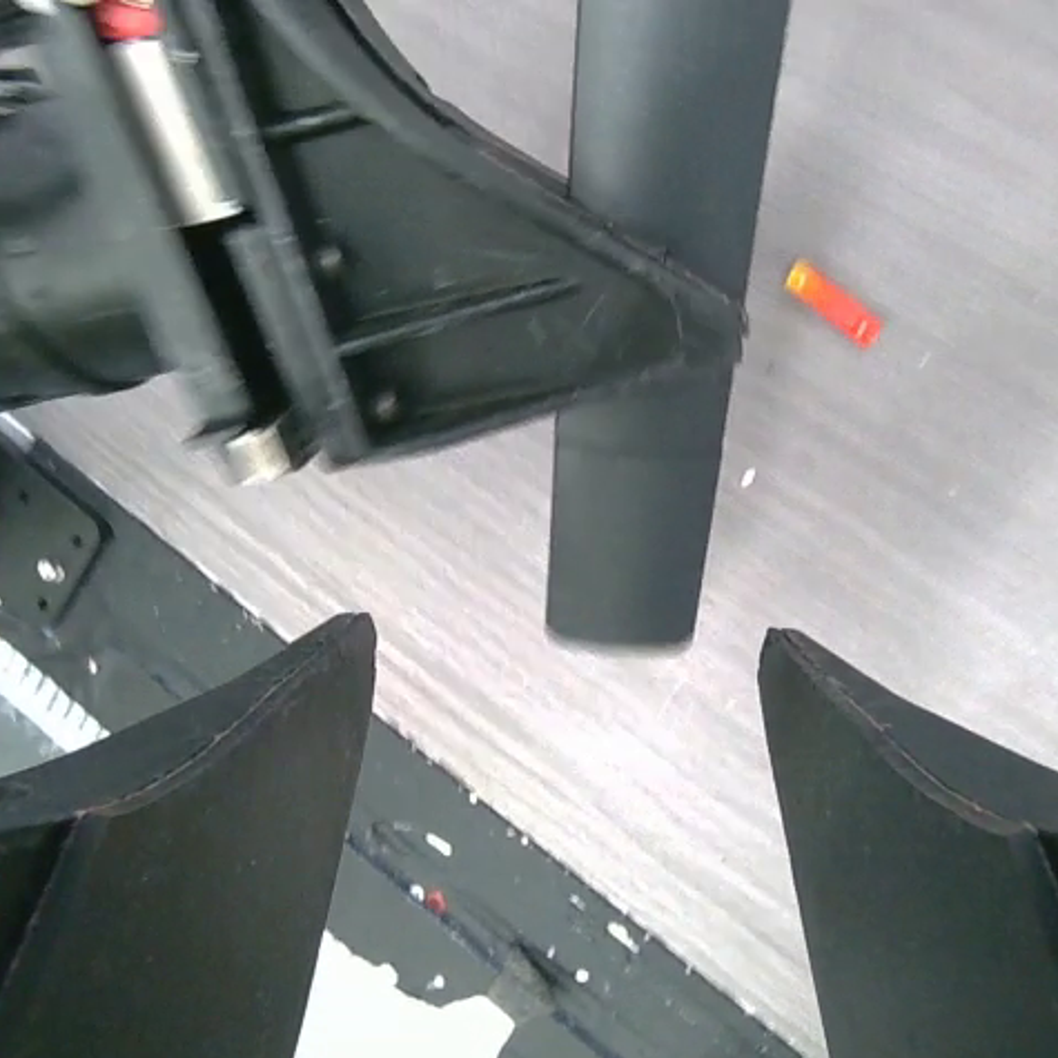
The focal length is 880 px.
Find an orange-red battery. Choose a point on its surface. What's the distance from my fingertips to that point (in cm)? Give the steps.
Where the fingertips would meet: at (563, 639), depth ~ 14.9 cm
Orange-red battery: at (847, 312), depth ~ 34.4 cm
Forward = object depth - fingertip depth = 34.4 - 14.9 = 19.5 cm
Right of the fingertips ~ 10.8 cm
Down from the fingertips ~ -10.5 cm
Total distance = sqrt(forward**2 + right**2 + down**2) = sqrt(19.5**2 + 10.8**2 + (-10.5)**2) = 24.6 cm
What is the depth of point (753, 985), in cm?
37.8
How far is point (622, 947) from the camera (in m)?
0.391
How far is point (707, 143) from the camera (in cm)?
16.2
